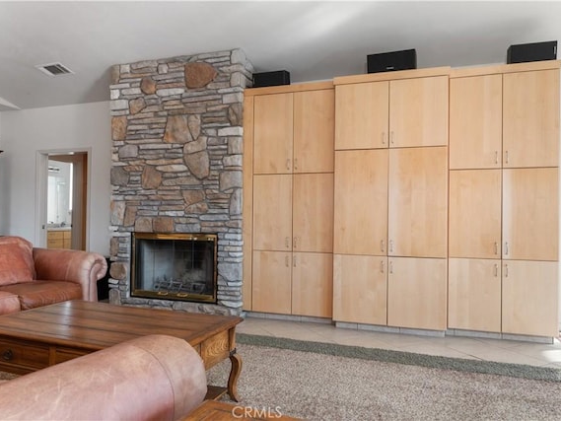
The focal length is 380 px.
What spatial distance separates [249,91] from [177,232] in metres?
1.73

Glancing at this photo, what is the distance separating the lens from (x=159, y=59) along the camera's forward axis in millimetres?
4388

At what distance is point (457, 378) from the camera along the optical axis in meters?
2.52

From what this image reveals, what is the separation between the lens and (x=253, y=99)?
4101mm

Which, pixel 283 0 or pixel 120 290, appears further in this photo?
pixel 120 290

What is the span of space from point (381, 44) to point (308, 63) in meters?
0.80

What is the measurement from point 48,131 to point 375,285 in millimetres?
5245

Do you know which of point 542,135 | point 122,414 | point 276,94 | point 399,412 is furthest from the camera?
point 276,94

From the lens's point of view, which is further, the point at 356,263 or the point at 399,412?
the point at 356,263

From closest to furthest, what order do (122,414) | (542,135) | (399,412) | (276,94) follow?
(122,414) → (399,412) → (542,135) → (276,94)

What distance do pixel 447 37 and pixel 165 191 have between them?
3.31 meters

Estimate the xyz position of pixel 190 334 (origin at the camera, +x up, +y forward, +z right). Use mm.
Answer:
(-636, 1962, -458)

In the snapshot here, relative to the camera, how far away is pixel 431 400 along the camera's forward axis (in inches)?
86.8

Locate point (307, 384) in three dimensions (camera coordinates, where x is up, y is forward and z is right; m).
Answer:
(-1.12, 2.44, 0.17)

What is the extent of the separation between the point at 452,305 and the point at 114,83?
14.6 ft

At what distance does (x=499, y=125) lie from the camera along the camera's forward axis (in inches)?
131

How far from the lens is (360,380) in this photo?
8.19 ft

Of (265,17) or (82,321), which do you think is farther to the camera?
(265,17)

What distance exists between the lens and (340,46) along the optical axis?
12.6 feet

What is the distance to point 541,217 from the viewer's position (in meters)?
3.22

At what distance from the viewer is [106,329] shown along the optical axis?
2075 millimetres

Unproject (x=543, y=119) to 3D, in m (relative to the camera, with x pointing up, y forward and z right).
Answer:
(0.78, 3.21, 2.28)

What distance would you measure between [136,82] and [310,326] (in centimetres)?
339
